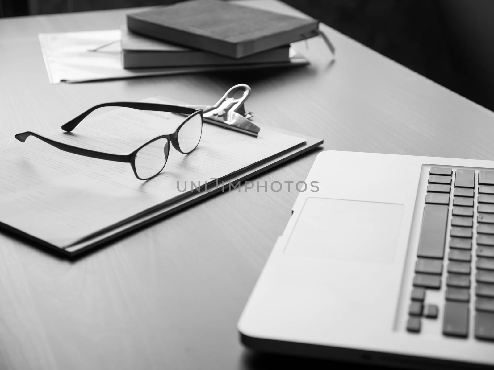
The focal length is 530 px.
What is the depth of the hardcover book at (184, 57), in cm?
102.3
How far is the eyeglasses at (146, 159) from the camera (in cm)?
63.1
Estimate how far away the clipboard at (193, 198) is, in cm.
54.8
